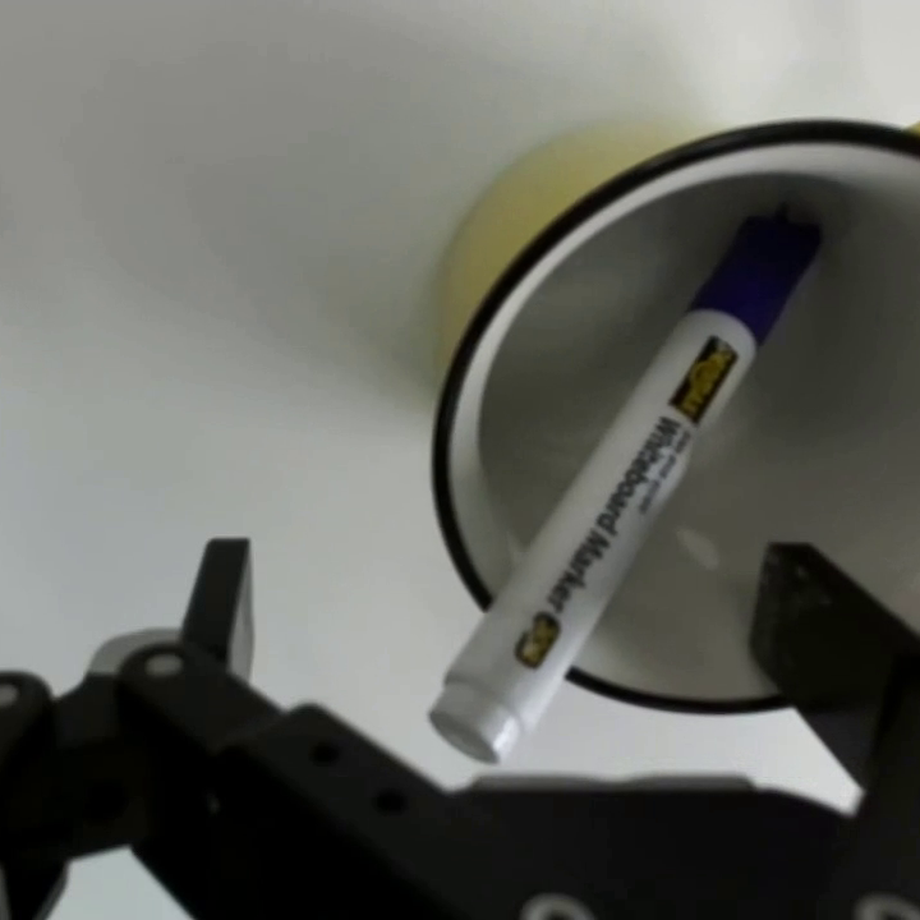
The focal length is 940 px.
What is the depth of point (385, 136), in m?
0.209
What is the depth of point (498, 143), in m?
0.208
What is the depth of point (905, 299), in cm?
17.0
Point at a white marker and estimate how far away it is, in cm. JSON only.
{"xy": [507, 672], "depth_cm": 14.6}
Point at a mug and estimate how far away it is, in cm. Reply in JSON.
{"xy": [893, 451], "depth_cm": 17.3}
